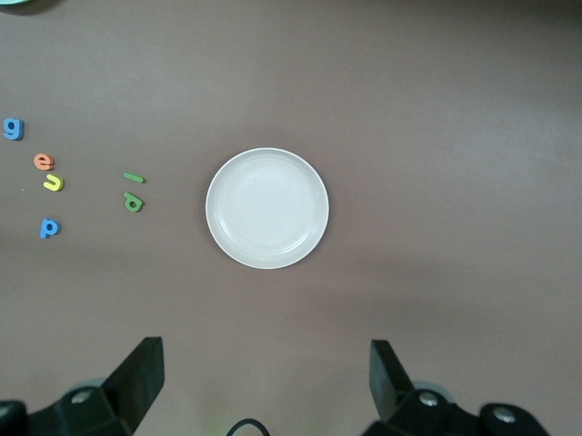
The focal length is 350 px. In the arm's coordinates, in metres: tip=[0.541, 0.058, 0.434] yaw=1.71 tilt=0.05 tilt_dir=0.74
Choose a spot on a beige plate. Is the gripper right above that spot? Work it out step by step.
Beige plate: pixel (267, 208)
Spot straight below the gripper: (277, 215)
Gap right in the picture ≈ -0.016 m
Gap up in the picture ≈ 0.012 m
Picture right, in the arm's axes = (cos(yaw), sin(yaw)) = (cos(1.71), sin(1.71)) = (-0.139, 0.990)
Picture up, in the arm's axes = (-sin(yaw), cos(yaw)) = (-0.990, -0.139)
Move = gap right · picture right + gap up · picture up = -0.016 · (-0.139, 0.990) + 0.012 · (-0.990, -0.139) = (-0.010, -0.018) m
Goal = tip + move = (0.541, 0.058) + (-0.010, -0.018) = (0.531, 0.040) m
Distance to move = √((-0.010)² + (-0.018)²) = 0.021 m
Lined up (within 0.02 m)? 0.021 ≥ 0.02, so no
